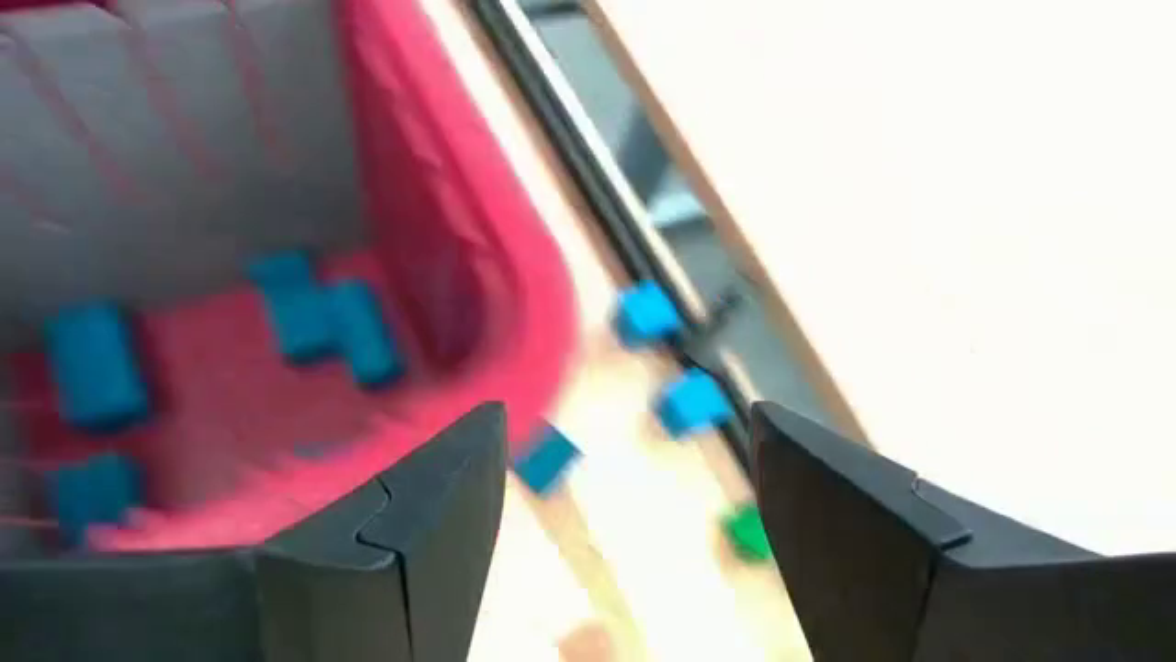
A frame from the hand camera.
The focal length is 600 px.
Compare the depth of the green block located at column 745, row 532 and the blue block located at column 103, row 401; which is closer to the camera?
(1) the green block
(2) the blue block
(2)
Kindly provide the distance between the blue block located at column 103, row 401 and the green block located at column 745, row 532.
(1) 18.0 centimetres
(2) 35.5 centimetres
(2)
